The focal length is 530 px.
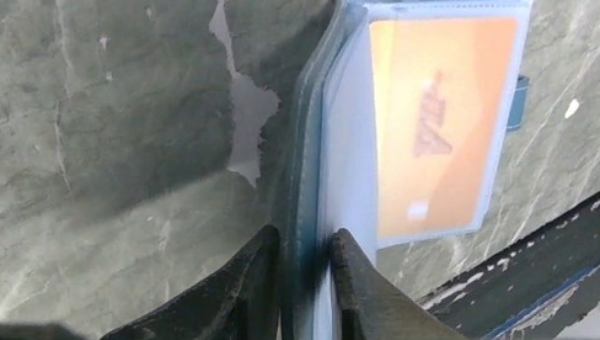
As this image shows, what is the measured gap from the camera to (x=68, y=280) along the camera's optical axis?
15.8 cm

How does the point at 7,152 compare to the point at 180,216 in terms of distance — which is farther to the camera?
the point at 180,216

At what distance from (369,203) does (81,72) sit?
9.4cm

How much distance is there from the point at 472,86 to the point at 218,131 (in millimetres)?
85

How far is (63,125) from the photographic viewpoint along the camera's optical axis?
138mm

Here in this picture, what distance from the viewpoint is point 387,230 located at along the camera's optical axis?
0.197m

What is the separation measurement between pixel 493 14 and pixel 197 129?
10.1 centimetres

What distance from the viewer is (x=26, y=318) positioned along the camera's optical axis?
157 millimetres

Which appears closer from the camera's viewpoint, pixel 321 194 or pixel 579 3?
pixel 321 194

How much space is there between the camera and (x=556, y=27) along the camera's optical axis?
223 mm

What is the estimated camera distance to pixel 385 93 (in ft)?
0.549

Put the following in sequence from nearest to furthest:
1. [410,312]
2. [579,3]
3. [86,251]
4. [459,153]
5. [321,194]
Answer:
[410,312], [321,194], [86,251], [459,153], [579,3]

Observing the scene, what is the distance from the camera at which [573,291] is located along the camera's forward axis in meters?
0.345

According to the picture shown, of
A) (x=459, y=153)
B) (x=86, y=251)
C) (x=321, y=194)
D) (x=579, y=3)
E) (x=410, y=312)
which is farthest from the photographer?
(x=579, y=3)

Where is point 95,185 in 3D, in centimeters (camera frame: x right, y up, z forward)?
(-5.6, -0.4, 14.9)

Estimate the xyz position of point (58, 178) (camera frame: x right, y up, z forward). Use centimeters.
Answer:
(-6.4, -0.2, 14.3)

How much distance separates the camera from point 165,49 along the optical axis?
0.142m

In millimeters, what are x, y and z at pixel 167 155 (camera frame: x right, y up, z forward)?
(-38, 4, 157)

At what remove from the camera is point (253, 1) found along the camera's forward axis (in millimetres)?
149

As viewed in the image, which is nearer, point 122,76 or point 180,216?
point 122,76

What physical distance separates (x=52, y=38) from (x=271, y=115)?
0.215ft

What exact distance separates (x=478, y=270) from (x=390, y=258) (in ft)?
0.242
